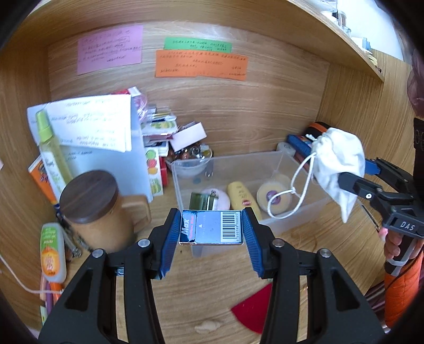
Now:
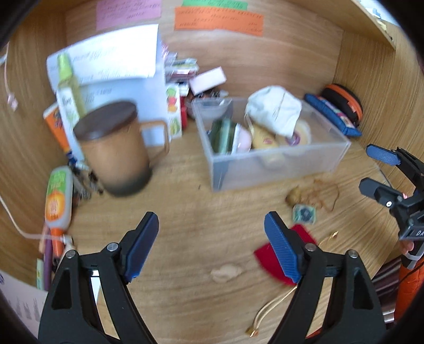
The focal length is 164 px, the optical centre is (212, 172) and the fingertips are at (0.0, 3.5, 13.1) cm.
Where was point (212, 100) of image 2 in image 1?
[191, 160]
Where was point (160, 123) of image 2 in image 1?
[141, 199]
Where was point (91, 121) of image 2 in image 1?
[76, 198]
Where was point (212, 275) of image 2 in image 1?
[195, 329]
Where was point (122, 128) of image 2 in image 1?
[106, 213]
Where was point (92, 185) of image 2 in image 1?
[82, 243]
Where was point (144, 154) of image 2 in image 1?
[128, 225]
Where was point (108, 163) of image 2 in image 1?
[96, 241]
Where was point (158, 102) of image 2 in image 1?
[137, 171]
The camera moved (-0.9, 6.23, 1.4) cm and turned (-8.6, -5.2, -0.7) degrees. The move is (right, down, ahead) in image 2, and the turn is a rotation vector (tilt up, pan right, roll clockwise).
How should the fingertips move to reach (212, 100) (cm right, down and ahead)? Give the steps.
In image 1: (191, 160)
Lens distortion: too large to triangulate
Estimated depth ≈ 26.4 cm
Right of the camera ≈ 0.0 cm
Down from the camera ≈ -12.5 cm
Offset = (right, down, depth) − fingertips = (0.0, -12.5, 26.4) − (0.0, 3.5, 13.1) = (0.0, -16.0, 13.3) cm
Would closing now pinch that exact spot? no
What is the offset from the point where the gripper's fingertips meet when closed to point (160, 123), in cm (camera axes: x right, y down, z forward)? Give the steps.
In image 1: (141, 199)
Lens distortion: too large to triangulate
Estimated depth ≈ 18.0 cm
Right of the camera ≈ -6.0 cm
Down from the camera ≈ -5.8 cm
Offset = (right, down, depth) − fingertips = (-6.0, -5.8, 18.0) − (0.0, 3.5, 13.1) = (-6.0, -9.3, 4.9) cm
Would closing now pinch that exact spot? no
